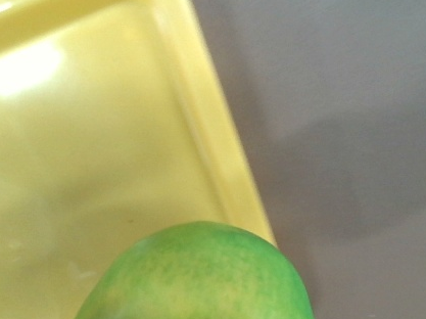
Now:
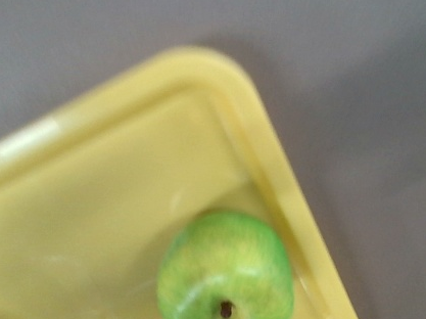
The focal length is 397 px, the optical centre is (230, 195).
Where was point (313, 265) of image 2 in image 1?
[241, 215]
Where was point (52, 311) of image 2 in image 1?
out of view
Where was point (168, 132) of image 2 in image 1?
[95, 43]
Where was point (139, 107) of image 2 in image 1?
[59, 5]
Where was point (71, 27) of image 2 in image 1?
out of view
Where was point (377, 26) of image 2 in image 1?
out of view
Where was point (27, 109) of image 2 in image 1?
out of view
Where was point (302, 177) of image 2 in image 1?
[244, 118]
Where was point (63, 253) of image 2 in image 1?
out of view
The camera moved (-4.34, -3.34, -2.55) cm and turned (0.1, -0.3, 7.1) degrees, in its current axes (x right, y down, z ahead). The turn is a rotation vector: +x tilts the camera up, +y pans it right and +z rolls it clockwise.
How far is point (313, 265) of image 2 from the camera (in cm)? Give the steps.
Match in image 1: (241, 215)
Lens distortion: small
Corrected for the turn = (241, 215) rotated by (-0.1, 0.3, -7.1) degrees = (246, 214)
Parallax in x = 246 − 313 = -67 px
Pixels from centre = 246 − 230 = 16 px
Depth = (focal length × move right − pixels from centre × move ahead) / parallax = (397 × (-4.34) − 16 × (-2.55)) / (-67) = (-1722.98 − (-40.8)) / (-67) = -1682.18 / (-67) = 25.1 cm
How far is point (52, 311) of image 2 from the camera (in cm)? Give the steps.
Match in image 1: out of view, so can't triangulate
Depth by eye ≈ 29.0 cm
